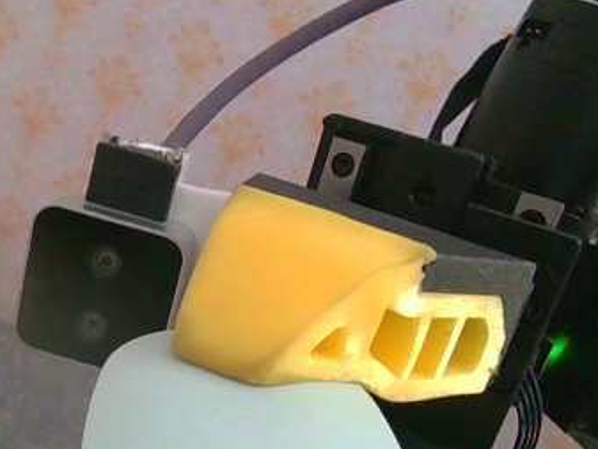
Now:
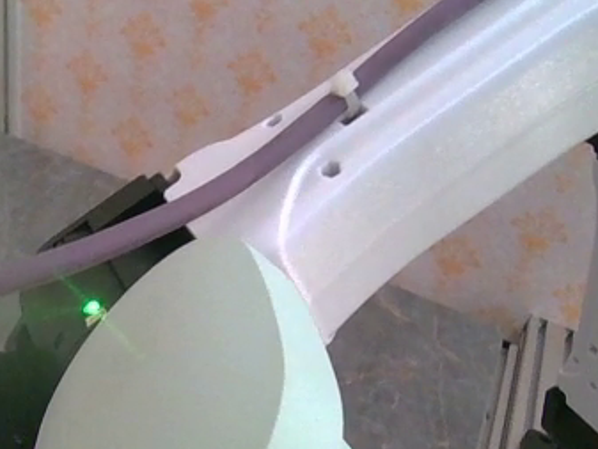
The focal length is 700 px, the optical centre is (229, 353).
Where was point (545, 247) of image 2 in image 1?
out of view
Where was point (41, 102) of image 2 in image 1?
out of view
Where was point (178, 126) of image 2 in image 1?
hidden
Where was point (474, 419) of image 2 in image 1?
out of view
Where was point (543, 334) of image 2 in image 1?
out of view
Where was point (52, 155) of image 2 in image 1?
out of view
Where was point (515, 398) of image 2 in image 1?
out of view
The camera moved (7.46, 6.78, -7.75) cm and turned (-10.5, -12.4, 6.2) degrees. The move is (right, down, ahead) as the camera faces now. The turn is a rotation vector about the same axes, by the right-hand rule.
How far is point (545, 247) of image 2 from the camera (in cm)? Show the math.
Match in image 1: out of view, so can't triangulate
Depth by eye ≈ 74.5 cm
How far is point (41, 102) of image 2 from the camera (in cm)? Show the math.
Match in image 1: out of view, so can't triangulate
Depth by eye ≈ 91.4 cm
